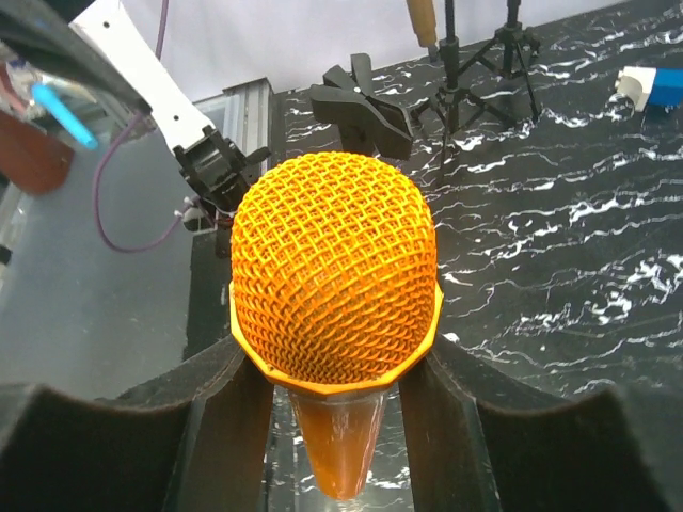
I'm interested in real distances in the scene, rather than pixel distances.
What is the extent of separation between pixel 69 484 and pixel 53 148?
991 mm

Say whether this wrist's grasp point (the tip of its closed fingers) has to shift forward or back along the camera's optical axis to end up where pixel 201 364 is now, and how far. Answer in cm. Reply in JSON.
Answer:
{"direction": "back", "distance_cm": 5.8}

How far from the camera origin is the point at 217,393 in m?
0.074

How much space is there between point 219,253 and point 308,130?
0.269 metres

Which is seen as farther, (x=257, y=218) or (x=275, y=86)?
(x=275, y=86)

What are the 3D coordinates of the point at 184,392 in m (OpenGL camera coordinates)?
(-0.028, -0.023, -0.074)

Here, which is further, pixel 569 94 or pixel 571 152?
pixel 569 94

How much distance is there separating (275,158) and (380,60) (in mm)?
281

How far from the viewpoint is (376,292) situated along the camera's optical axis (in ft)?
0.239

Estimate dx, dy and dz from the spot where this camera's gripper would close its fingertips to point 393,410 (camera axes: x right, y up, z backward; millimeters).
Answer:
(58, -146, -312)

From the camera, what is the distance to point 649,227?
0.494 m

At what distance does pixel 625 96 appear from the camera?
60.1 cm

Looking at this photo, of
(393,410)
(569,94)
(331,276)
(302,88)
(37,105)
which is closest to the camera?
(331,276)

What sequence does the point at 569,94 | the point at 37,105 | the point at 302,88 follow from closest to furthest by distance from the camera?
the point at 569,94 < the point at 302,88 < the point at 37,105

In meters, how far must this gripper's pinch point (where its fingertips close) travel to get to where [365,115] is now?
0.172

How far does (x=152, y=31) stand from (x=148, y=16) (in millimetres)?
25

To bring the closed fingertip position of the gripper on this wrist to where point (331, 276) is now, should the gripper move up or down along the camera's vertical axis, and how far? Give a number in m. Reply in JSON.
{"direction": "up", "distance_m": 0.017}

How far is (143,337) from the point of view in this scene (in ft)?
1.948

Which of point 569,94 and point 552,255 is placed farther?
point 569,94

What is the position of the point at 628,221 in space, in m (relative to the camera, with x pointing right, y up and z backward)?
(0.348, 0.047, -0.504)

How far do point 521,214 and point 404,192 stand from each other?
0.516 meters

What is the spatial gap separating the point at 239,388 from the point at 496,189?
55.5 cm

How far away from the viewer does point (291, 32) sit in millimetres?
755

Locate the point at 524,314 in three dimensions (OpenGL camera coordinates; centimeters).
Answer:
(21.0, -6.2, -47.9)

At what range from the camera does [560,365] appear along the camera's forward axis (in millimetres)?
442

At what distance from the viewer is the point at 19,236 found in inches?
30.85

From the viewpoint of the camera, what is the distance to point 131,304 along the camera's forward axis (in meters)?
0.630
